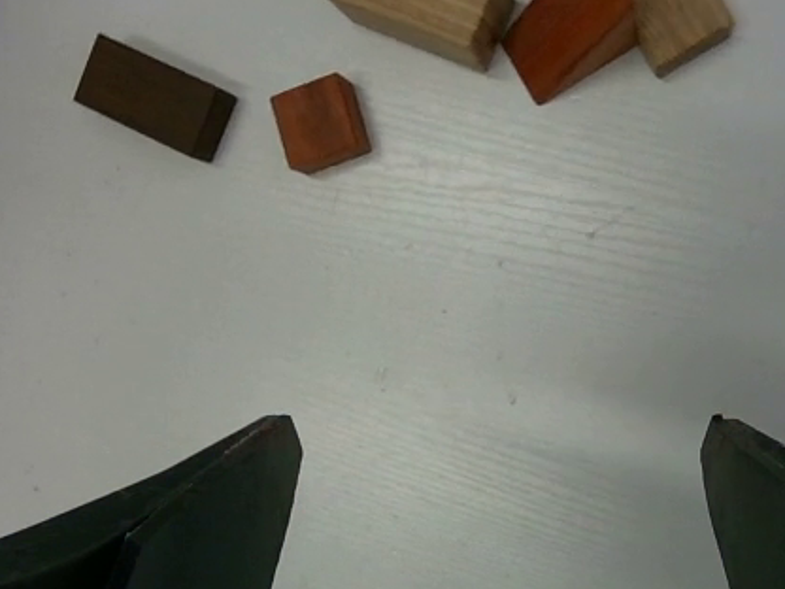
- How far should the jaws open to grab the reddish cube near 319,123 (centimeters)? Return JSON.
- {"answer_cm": 3.3}
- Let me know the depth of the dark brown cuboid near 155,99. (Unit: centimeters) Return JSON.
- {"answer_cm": 29.0}
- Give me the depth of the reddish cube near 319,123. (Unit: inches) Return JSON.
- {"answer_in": 10.9}
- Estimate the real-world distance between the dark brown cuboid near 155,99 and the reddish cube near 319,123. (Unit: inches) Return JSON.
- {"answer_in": 2.8}
